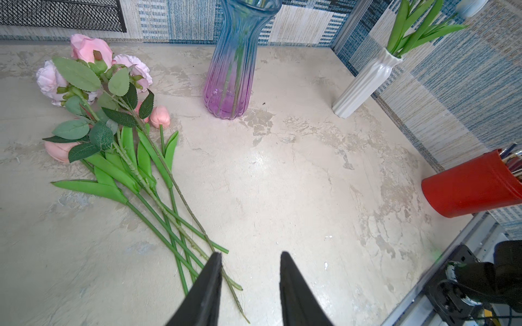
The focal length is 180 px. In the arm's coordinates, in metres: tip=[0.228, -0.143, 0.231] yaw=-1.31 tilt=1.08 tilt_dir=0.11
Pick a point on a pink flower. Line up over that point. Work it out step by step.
Pink flower: at (122, 59)
Going straight down, the gripper lands at: (212, 280)
Gap right in the picture ≈ -0.209 m
Gap up in the picture ≈ 0.322 m
Picture right, in the arm's axes = (cos(yaw), sin(yaw)) = (cos(-1.31), sin(-1.31)) = (0.258, -0.966)
Picture up, in the arm's axes = (-sin(yaw), cos(yaw)) = (0.966, 0.258)
Move = gap right × picture right + gap up × picture up = -0.209 × (0.258, -0.966) + 0.322 × (0.966, 0.258) = (0.257, 0.285) m
Target = tip + move = (0.228, -0.143) + (0.257, 0.285) = (0.485, 0.142) m
Length of the move = √(0.257² + 0.285²) = 0.384 m
Lined up already (within 0.02 m)? 0.384 ≥ 0.02, so no
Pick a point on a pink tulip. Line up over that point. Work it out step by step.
Pink tulip: at (84, 44)
Going straight down, the gripper lands at: (212, 280)
Gap right in the picture ≈ -0.235 m
Gap up in the picture ≈ 0.279 m
Picture right, in the arm's axes = (cos(yaw), sin(yaw)) = (cos(-1.31), sin(-1.31)) = (0.258, -0.966)
Picture up, in the arm's axes = (-sin(yaw), cos(yaw)) = (0.966, 0.258)
Move = gap right × picture right + gap up × picture up = -0.235 × (0.258, -0.966) + 0.279 × (0.966, 0.258) = (0.209, 0.299) m
Target = tip + move = (0.228, -0.143) + (0.209, 0.299) = (0.437, 0.156) m
Length of the move = √(0.209² + 0.299²) = 0.365 m
Lined up already (within 0.02 m)? 0.365 ≥ 0.02, so no
